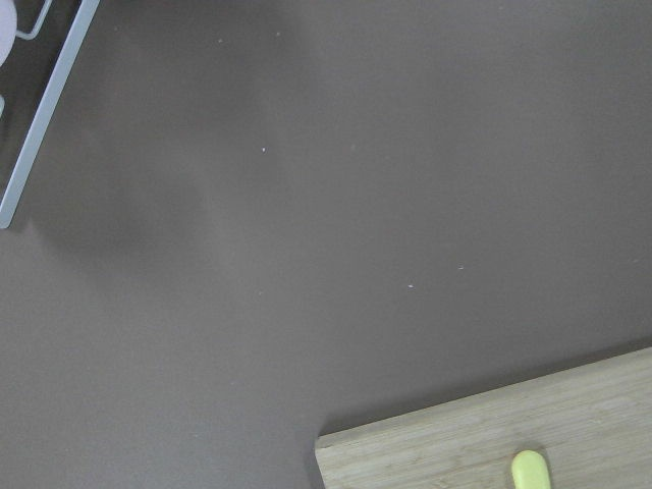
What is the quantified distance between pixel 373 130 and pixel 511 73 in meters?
0.10

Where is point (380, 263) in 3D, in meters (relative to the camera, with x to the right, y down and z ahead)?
(0.036, 0.011, 0.320)

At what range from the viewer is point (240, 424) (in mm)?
328

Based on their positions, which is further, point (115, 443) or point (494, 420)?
point (115, 443)

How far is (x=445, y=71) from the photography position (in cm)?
31.3

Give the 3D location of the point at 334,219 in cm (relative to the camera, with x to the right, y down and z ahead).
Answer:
(0.6, -1.9, 32.0)

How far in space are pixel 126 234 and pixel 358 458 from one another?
0.22 metres

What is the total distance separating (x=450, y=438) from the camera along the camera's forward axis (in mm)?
305

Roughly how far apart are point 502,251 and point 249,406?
0.20m

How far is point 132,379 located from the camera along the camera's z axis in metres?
0.33

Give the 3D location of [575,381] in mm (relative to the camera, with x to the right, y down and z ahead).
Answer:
(159, 86, 302)

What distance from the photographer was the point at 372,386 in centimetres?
32.3

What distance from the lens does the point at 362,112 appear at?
1.038ft

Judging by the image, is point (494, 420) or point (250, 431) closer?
point (494, 420)

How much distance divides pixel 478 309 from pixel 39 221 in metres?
0.31

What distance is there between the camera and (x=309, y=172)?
0.32m

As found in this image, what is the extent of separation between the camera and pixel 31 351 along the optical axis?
13.04 inches

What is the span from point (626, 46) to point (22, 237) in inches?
16.77

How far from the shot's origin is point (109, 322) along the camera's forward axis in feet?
1.08

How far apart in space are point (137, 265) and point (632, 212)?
335mm
